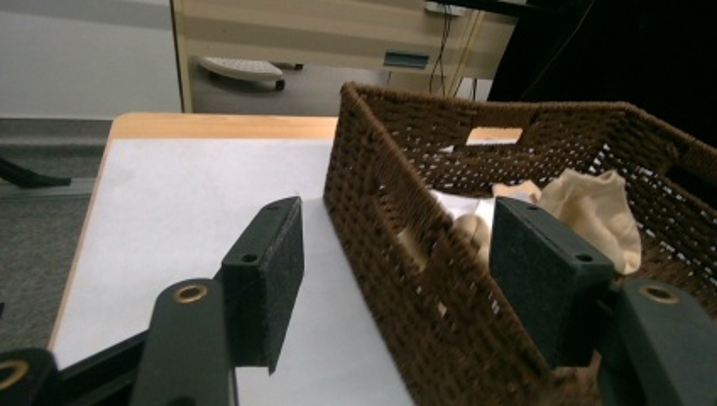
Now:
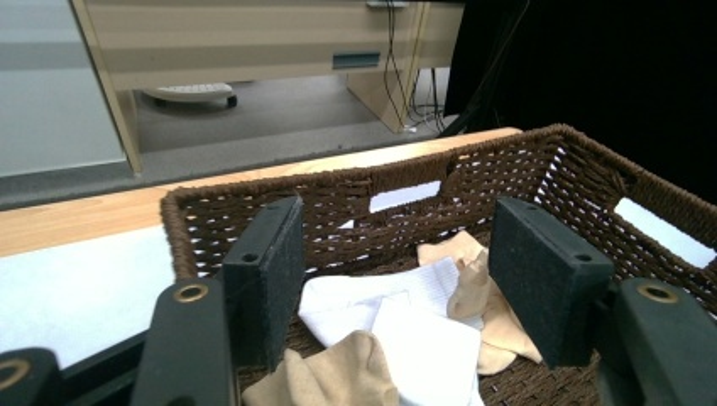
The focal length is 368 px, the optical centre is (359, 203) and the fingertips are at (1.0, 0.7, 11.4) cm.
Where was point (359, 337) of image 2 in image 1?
[468, 218]
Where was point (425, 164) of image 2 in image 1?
[517, 110]
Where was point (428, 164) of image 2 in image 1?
[519, 111]
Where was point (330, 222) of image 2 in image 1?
[438, 142]
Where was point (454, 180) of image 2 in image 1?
[533, 131]
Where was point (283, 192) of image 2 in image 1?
[416, 104]
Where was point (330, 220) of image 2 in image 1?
[438, 141]
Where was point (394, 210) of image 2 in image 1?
[483, 147]
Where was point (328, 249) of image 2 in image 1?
[430, 166]
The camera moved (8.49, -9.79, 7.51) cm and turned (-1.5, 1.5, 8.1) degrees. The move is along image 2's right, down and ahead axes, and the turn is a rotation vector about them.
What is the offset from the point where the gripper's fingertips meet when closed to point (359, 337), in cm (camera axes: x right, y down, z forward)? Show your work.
Same point in image 1: (468, 218)
Lens distortion: small
Without the rotation = (468, 218) rotated by (1.5, -1.5, -8.1) degrees = (458, 194)
Shift in y = 194 - 337 = -143 px
Pixels from centre = 194 - 203 = -9 px
Depth = (focal length * move down - pixels from centre * move ahead) / shift = (368 * (-9.79) - (-9) * 7.51) / (-143) = (-3602.72 - (-67.59)) / (-143) = -3535.13 / (-143) = 24.7 cm
Right of the camera = (x - centre x) * depth / focal length = (359 - 359) * 24.7 / 368 = 0.0 cm
Down from the camera = (y - centre y) * depth / focal length = (337 - 203) * 24.7 / 368 = 9.0 cm
Offset = (right, down, depth) - fingertips = (0.0, 9.0, 24.7) - (1.0, 0.7, 11.4) = (-1.0, 8.3, 13.3) cm
Between the fingers? no
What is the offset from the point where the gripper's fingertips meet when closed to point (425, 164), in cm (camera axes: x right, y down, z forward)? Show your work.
Same point in image 1: (517, 110)
Lens distortion: small
Without the rotation = (517, 110) rotated by (1.5, -1.5, -8.1) degrees = (492, 80)
Shift in y = 80 - 164 = -84 px
Pixels from centre = 80 - 203 = -123 px
Depth = (focal length * move down - pixels from centre * move ahead) / shift = (368 * (-9.79) - (-123) * 7.51) / (-84) = (-3602.72 - (-923.73)) / (-84) = -2678.99 / (-84) = 31.9 cm
Right of the camera = (x - centre x) * depth / focal length = (425 - 359) * 31.9 / 368 = 5.7 cm
Down from the camera = (y - centre y) * depth / focal length = (164 - 203) * 31.9 / 368 = -3.4 cm
Offset = (right, down, depth) - fingertips = (5.7, -3.4, 31.9) - (1.0, 0.7, 11.4) = (4.7, -4.1, 20.5) cm
Between the fingers? no
